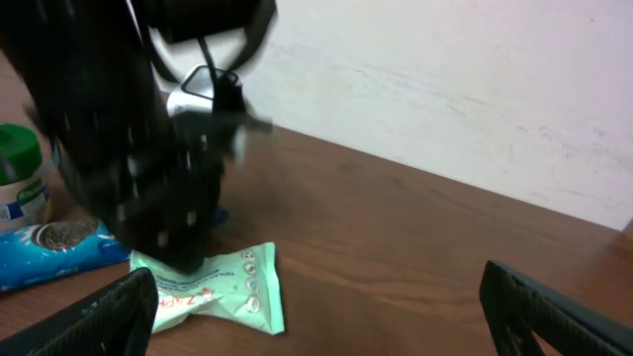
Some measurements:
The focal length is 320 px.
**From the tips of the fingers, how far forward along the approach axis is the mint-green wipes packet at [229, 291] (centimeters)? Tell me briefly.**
Still 12.1 cm.

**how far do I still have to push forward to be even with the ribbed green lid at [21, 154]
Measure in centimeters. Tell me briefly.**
15.6 cm ahead.

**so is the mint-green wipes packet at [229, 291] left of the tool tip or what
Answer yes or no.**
yes

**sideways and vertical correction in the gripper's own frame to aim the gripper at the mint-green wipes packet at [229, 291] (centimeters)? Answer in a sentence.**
Shift 6.7 cm left and 11.7 cm down.

